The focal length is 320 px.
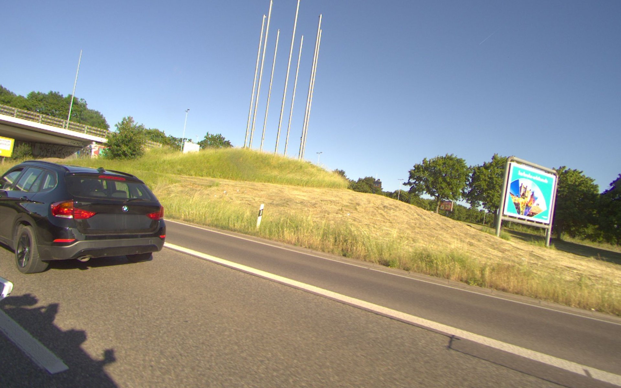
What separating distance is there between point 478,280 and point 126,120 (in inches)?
1692

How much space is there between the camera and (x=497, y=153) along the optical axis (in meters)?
66.2

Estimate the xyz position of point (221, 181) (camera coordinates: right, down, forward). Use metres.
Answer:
(-6.88, -1.53, 24.23)

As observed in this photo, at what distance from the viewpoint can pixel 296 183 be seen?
103 ft

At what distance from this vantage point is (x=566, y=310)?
23.8ft

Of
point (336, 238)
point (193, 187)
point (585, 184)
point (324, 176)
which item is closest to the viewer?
point (336, 238)

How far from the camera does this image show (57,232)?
3.99 metres

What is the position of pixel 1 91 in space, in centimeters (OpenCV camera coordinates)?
(-5685, -1951, 5835)

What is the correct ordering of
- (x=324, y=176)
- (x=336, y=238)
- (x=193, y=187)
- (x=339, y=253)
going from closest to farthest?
(x=339, y=253) < (x=336, y=238) < (x=193, y=187) < (x=324, y=176)

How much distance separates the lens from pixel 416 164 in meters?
68.6

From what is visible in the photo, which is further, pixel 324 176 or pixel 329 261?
pixel 324 176

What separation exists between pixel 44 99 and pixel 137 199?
254 feet

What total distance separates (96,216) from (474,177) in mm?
74202

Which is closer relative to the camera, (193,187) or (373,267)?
(373,267)

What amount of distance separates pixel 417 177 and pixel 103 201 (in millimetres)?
74352

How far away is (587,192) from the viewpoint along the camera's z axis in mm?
55369

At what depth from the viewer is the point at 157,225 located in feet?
15.1

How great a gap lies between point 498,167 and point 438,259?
67065 millimetres

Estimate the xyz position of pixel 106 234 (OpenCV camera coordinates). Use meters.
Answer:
(-2.51, 0.37, 3.90)

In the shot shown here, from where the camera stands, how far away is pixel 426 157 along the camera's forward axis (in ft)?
219

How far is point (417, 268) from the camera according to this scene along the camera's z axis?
352 inches

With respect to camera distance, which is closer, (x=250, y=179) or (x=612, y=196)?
(x=250, y=179)

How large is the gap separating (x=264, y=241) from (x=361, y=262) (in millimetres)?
3405
